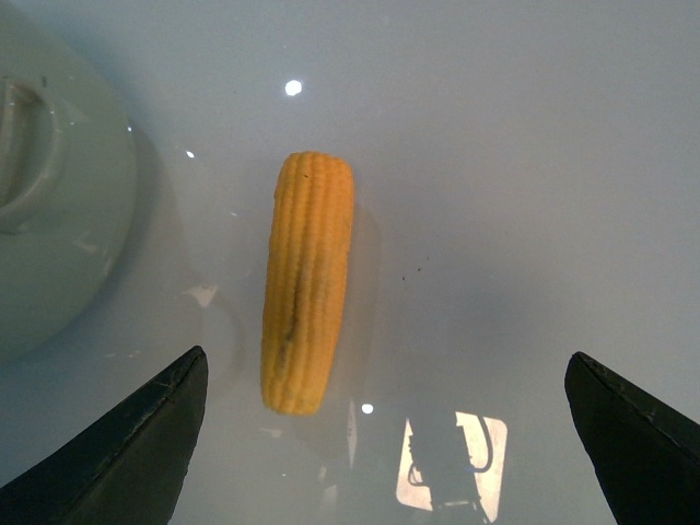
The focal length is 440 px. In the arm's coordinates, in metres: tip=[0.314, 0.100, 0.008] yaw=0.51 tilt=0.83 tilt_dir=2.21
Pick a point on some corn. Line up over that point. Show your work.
Corn: at (306, 283)
Where the gripper would land: (398, 388)
Offset right in the picture ~ -0.050 m
Offset up in the picture ~ 0.054 m
Picture right, in the arm's axes = (cos(yaw), sin(yaw)) = (cos(0.51), sin(0.51)) = (0.873, 0.488)
Picture up, in the arm's axes = (-sin(yaw), cos(yaw)) = (-0.488, 0.873)
Move = offset right * picture right + offset up * picture up = -0.050 * (0.873, 0.488) + 0.054 * (-0.488, 0.873) = (-0.070, 0.023) m
Target = tip + move = (0.314, 0.100) + (-0.070, 0.023) = (0.244, 0.123) m
Length of the move = sqrt((-0.070)**2 + 0.023**2) = 0.074 m
Lined up before the move (within 0.02 m)? 0.074 >= 0.02, so no
